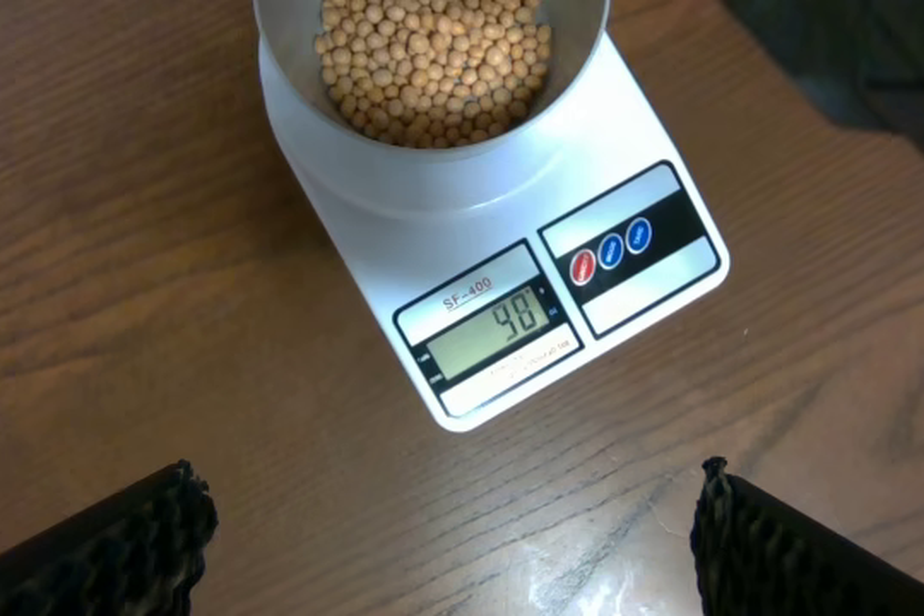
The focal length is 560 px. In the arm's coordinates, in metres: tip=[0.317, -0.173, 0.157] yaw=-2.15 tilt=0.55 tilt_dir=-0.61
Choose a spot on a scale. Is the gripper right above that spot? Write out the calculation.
Scale: pixel (531, 245)
Spot straight below the gripper: (448, 418)
Offset right in the image ≈ 0.035 m
Offset up in the image ≈ 0.076 m
Image right, in the arm's axes = (cos(yaw), sin(yaw)) = (cos(-2.15), sin(-2.15)) = (-0.547, -0.837)
Image up, in the arm's axes = (-sin(yaw), cos(yaw)) = (0.837, -0.547)
Move = offset right × image right + offset up × image up = 0.035 × (-0.547, -0.837) + 0.076 × (0.837, -0.547) = (0.044, -0.071) m
Target = tip + move = (0.317, -0.173) + (0.044, -0.071) = (0.361, -0.244) m
Length of the move = √(0.044² + (-0.071)²) = 0.084 m
Lined up (within 0.02 m)? 0.084 ≥ 0.02, so no
